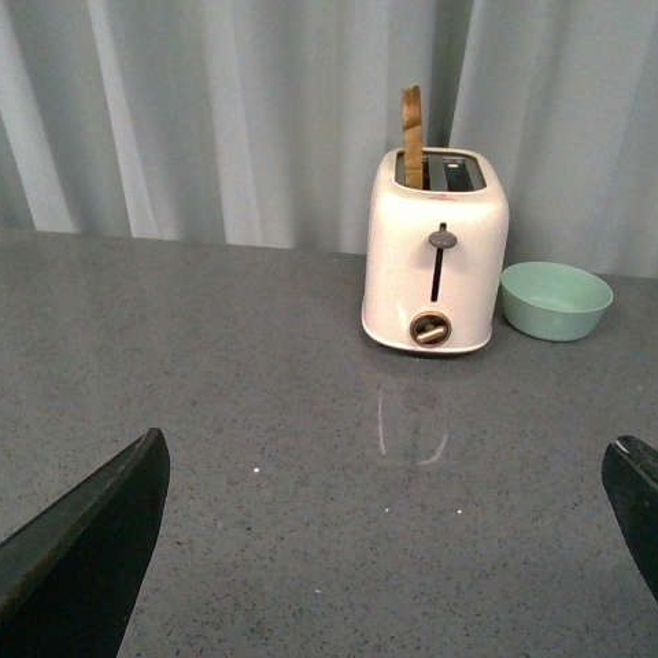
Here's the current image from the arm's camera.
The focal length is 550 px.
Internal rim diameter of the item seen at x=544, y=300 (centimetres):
12.1
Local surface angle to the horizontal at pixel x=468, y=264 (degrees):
89
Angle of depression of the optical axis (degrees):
31
